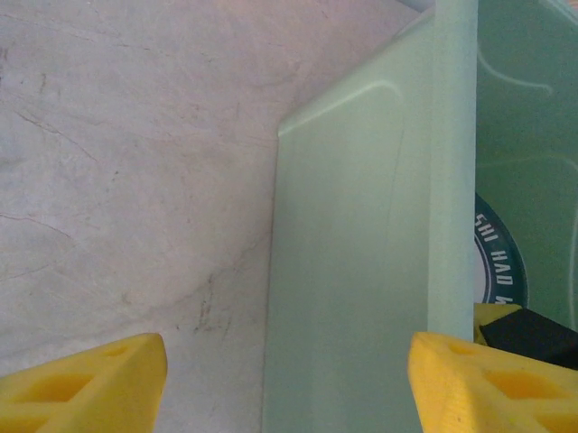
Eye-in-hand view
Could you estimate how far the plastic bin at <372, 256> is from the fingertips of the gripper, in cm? 10.0 centimetres
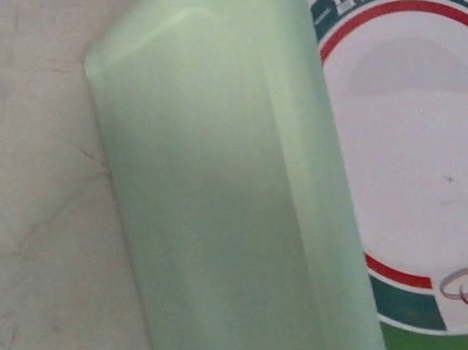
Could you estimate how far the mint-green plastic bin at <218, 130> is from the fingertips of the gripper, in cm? 10.8 centimetres
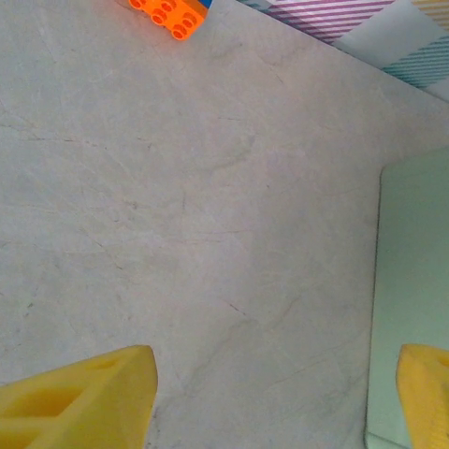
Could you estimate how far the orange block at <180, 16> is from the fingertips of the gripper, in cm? 24.7 centimetres
